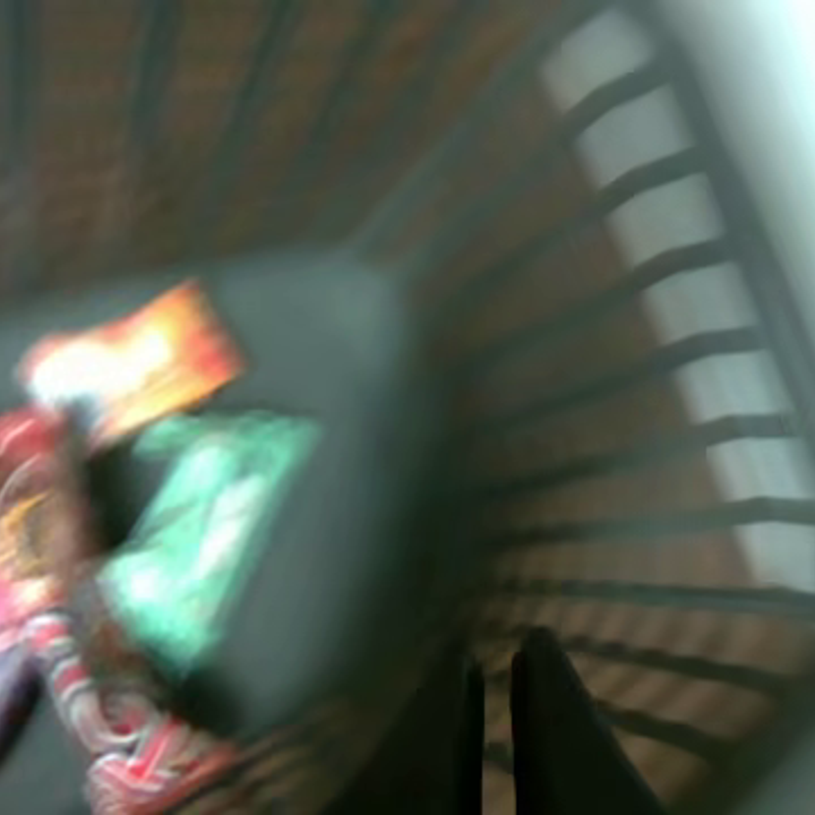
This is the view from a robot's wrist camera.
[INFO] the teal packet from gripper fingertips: 30.4 cm
